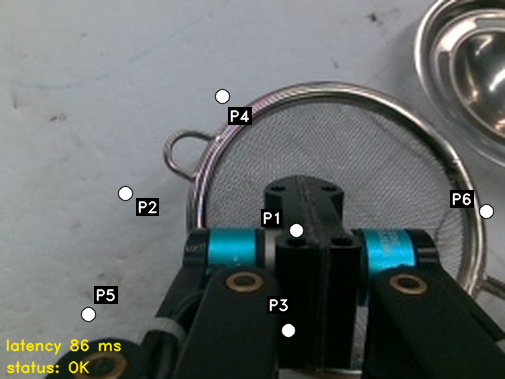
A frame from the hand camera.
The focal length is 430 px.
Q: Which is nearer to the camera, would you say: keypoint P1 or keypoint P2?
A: Keypoint P1.
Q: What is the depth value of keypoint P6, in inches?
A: ~5 inches.
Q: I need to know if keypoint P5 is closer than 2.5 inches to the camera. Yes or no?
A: No.
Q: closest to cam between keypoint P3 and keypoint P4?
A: Keypoint P3.
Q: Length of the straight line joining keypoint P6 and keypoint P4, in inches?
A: ~3 inches.
